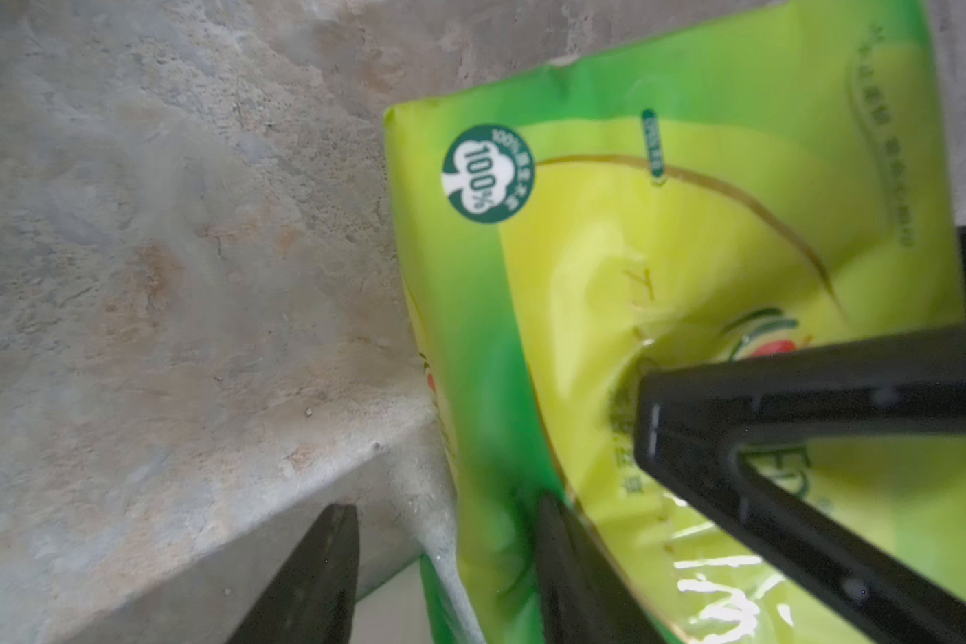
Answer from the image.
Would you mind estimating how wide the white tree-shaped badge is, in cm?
1.8

